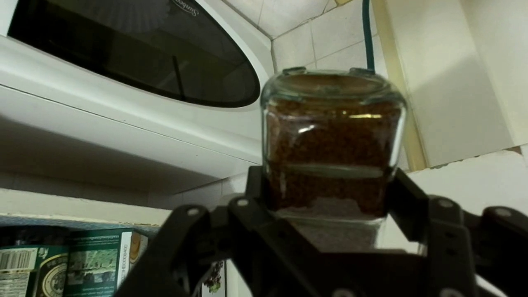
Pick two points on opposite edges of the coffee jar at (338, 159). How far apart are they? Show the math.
True span ≈ 5.6 cm
Edge pixels: (263, 158), (396, 161)
Span in the image = √((396 − 263)² + (161 − 158)²) = 133 px
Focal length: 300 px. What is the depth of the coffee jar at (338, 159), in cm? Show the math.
Depth = focal length × true span / span in the image = 300 × 5.6 / 133 = 12.6 cm
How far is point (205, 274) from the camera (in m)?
0.115
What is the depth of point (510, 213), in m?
0.111
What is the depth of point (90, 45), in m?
0.304
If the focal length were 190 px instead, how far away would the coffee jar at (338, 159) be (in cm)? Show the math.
Depth = focal length × true span / span in the image = 190 × 5.6 / 133 = 8.0 cm
